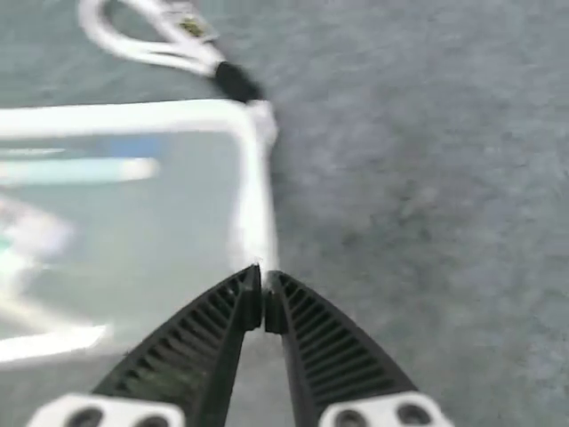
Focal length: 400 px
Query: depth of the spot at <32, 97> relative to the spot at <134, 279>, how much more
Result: 1.4 inches farther.
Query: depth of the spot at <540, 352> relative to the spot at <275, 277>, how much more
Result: 3.9 inches farther.
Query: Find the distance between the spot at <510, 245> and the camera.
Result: Somewhere near 9.7 inches.
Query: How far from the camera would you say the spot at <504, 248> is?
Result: The depth is 9.7 inches.
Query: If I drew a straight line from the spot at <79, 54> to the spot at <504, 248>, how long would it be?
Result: It's about 11.2 inches.
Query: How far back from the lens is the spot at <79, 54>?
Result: Roughly 9.7 inches.
